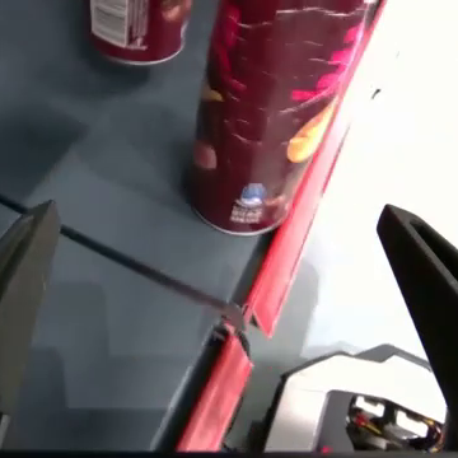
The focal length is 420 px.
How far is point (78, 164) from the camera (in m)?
0.275
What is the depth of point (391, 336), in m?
1.134
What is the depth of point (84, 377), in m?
0.212
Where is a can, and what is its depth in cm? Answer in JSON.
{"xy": [285, 42], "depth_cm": 15.2}
